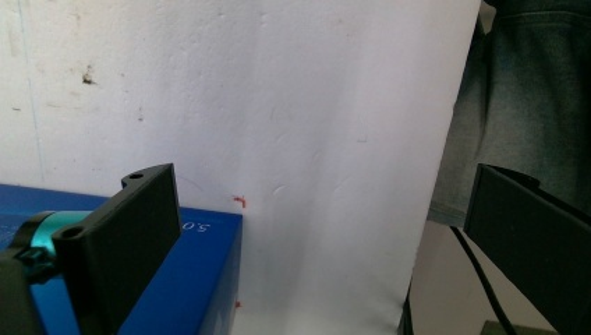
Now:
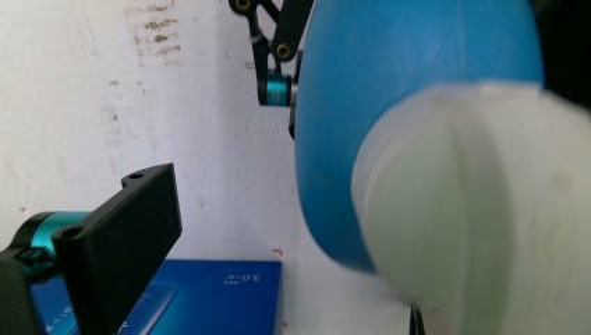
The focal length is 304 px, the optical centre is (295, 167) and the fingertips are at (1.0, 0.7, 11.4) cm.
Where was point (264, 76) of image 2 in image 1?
out of view
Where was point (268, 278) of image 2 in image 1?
[219, 231]
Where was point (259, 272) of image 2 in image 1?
[210, 223]
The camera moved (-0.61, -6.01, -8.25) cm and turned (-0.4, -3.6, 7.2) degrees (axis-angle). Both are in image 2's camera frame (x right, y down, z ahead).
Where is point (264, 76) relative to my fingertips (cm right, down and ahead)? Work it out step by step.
Match in image 1: out of view, so can't triangulate
Depth by eye: about 13.3 cm
Right of the camera = (x - centre x) * depth / focal length = (264 - 295) * 13.3 / 304 = -1.4 cm
Down from the camera = (y - centre y) * depth / focal length = (76 - 167) * 13.3 / 304 = -4.0 cm
Offset = (right, down, depth) - fingertips = (-1.4, -4.0, 13.3) - (1.0, 0.7, 11.4) = (-2.4, -4.7, 1.9) cm
Between the fingers? no
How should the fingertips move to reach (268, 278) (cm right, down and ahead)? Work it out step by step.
Match in image 1: (219, 231)
Lens distortion: small
With the camera's turn undone = (219, 231) rotated by (0.4, 3.6, -7.2) degrees = (247, 236)
Disparity in y = 236 - 278 = -42 px
Pixels from centre = 236 - 167 = 69 px
Depth = (focal length * move down - pixels from centre * move ahead) / disparity = (304 * (-6.01) - 69 * (-8.25)) / (-42) = (-1827.04 - (-569.25)) / (-42) = -1257.79 / (-42) = 29.9 cm
Right of the camera = (x - centre x) * depth / focal length = (268 - 295) * 29.9 / 304 = -2.7 cm
Down from the camera = (y - centre y) * depth / focal length = (278 - 167) * 29.9 / 304 = 10.9 cm
Offset = (right, down, depth) - fingertips = (-2.7, 10.9, 29.9) - (1.0, 0.7, 11.4) = (-3.7, 10.2, 18.5) cm
Between the fingers? no
